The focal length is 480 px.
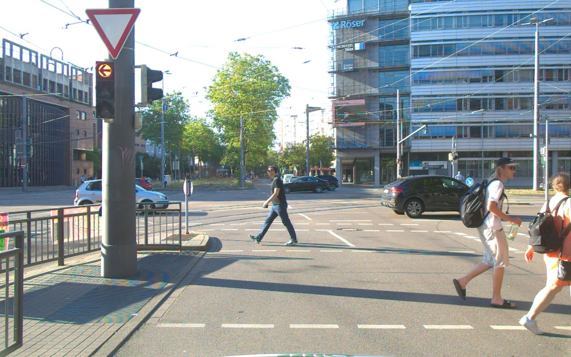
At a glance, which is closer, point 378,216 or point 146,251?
point 146,251

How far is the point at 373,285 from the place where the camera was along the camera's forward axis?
272 inches

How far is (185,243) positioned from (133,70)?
4.13m

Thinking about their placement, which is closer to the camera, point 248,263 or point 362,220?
point 248,263

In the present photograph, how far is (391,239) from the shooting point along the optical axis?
11922mm

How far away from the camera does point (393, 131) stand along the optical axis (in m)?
62.5

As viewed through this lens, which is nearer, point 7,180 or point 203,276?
point 203,276

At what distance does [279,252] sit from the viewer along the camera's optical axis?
389 inches

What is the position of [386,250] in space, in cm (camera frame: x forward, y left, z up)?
(1020, -205, -152)

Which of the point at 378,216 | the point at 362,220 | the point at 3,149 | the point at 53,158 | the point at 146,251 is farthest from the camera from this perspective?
the point at 53,158

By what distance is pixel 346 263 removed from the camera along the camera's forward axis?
28.5 ft

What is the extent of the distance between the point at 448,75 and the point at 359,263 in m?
56.0

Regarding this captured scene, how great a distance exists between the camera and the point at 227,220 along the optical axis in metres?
17.3

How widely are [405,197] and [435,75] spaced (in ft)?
150

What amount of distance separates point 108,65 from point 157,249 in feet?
13.8

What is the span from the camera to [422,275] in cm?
771

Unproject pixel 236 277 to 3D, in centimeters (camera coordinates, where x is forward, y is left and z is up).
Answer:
(751, 84, -152)

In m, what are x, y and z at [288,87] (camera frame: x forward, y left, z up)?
(74.93, 0.25, 13.08)

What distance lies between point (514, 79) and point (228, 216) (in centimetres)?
5181

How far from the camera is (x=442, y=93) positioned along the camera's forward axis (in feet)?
196

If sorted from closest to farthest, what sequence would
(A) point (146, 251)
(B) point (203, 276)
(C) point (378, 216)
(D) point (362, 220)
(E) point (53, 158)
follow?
1. (B) point (203, 276)
2. (A) point (146, 251)
3. (D) point (362, 220)
4. (C) point (378, 216)
5. (E) point (53, 158)

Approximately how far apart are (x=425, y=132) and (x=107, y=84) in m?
56.8

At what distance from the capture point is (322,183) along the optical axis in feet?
148
